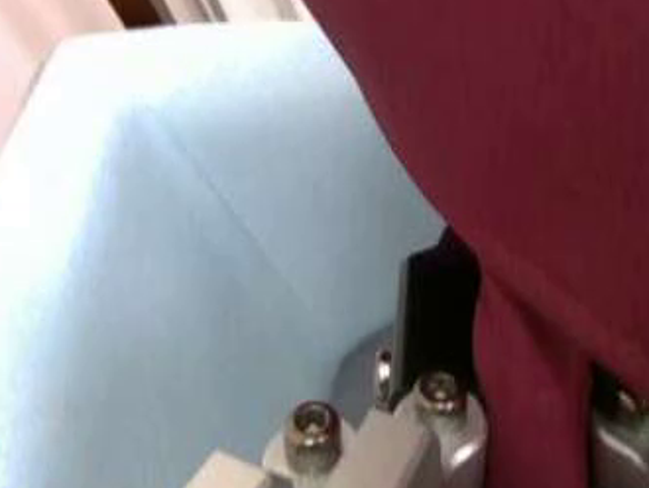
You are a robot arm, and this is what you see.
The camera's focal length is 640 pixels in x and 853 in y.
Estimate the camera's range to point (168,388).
It's 21 inches away.
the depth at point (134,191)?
Around 22 inches.
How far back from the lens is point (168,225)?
About 23 inches from the camera.
